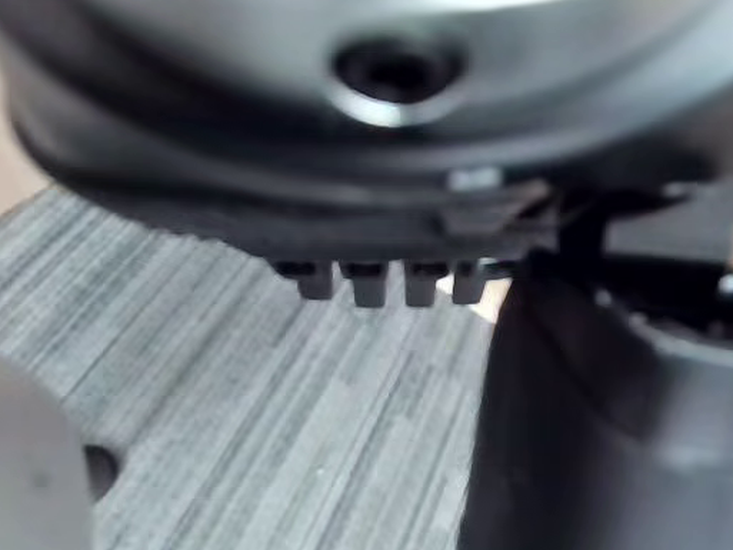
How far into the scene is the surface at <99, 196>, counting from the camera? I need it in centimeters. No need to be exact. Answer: 6 cm
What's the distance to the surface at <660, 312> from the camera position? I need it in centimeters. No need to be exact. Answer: 5 cm
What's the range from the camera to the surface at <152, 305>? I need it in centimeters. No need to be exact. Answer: 55 cm
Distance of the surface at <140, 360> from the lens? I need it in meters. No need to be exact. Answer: 0.52 m
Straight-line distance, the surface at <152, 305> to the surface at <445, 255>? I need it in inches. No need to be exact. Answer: 22 in
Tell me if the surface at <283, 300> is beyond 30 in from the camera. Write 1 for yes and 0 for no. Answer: 0
